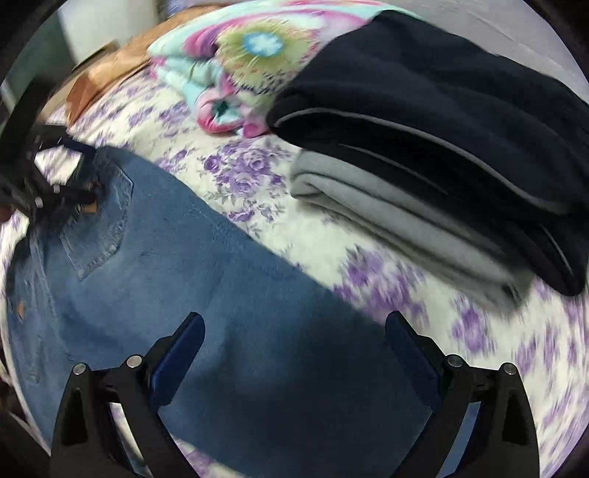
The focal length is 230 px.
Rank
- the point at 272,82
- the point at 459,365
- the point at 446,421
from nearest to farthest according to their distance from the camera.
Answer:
the point at 446,421 → the point at 459,365 → the point at 272,82

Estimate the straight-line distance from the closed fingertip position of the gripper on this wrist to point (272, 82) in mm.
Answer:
189

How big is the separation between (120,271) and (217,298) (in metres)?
0.093

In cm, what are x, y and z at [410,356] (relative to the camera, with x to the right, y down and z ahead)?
(4.7, 4.2, 7.9)

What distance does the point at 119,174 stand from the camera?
0.173 meters

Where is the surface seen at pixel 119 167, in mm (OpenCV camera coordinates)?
(-195, -95, 176)

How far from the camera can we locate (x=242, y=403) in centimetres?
11.8

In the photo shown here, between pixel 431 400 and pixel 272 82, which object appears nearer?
pixel 431 400

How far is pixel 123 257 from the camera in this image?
149 millimetres

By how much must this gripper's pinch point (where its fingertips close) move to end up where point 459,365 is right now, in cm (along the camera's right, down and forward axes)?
(5.8, 0.4, -7.0)

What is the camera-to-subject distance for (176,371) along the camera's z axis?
0.072 meters

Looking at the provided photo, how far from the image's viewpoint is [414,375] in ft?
0.240

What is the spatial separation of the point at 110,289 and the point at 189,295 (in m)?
0.080

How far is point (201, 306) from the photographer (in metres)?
0.140

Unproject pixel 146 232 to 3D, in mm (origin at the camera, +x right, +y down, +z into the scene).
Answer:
(-126, -18, 157)

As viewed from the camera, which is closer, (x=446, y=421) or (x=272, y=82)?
(x=446, y=421)

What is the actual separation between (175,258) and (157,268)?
0.056 feet

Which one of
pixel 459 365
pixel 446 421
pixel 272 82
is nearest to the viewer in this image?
pixel 446 421

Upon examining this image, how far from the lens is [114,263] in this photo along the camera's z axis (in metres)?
0.147

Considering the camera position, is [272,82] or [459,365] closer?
[459,365]

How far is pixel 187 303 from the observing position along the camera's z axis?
140 millimetres

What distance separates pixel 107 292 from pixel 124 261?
3.2cm

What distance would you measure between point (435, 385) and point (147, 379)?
0.322ft

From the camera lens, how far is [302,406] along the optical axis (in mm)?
119
